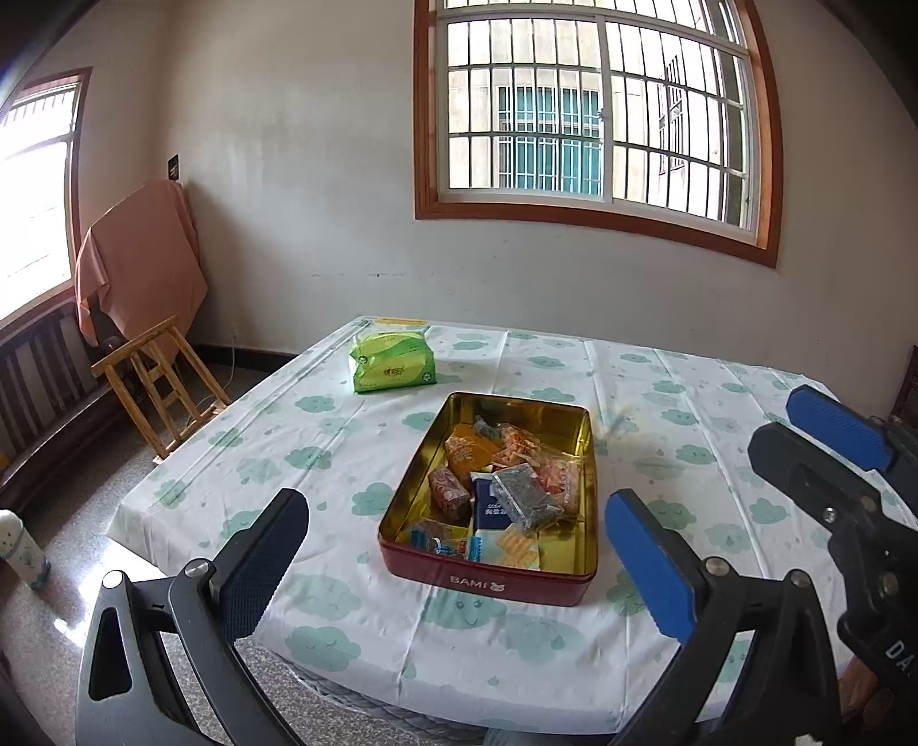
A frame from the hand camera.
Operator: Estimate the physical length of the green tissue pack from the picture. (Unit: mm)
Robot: Somewhere around 131 mm.
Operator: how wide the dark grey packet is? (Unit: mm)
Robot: I'd estimate 39 mm.
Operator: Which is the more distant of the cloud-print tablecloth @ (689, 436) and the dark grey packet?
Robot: Looks like the cloud-print tablecloth.
